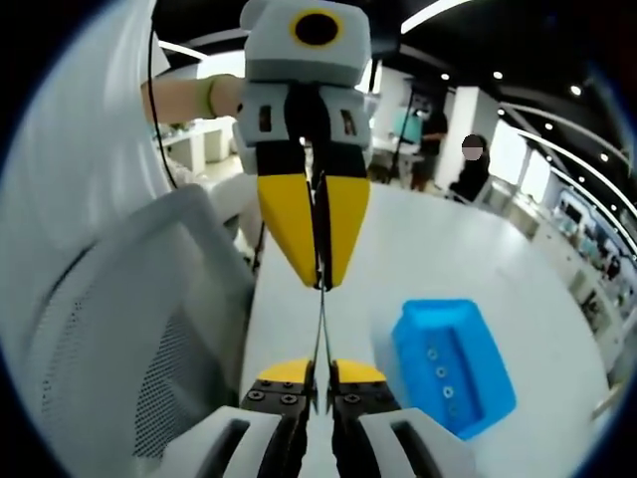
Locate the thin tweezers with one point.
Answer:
[321, 303]

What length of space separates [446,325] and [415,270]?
0.414 ft

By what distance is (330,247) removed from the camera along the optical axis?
0.084 m

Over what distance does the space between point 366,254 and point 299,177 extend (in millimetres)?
306

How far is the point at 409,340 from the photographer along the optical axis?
201 millimetres

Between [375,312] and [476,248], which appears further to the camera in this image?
[476,248]

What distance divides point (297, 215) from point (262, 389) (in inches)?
2.80

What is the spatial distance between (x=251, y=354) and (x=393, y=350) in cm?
16.6

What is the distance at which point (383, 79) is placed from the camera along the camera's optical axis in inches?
104.94

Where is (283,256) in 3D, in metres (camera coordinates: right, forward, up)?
(-0.061, 0.339, -0.001)

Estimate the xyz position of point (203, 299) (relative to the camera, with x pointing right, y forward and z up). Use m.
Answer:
(-0.132, 0.209, -0.049)

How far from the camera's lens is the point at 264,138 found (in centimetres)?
8.9

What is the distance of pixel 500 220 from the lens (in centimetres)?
77.7

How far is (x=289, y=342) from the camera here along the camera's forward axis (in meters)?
0.222

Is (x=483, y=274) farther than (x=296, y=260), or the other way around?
(x=483, y=274)

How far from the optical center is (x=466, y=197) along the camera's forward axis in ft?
4.474

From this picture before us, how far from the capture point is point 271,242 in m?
0.363

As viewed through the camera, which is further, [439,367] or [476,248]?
[476,248]
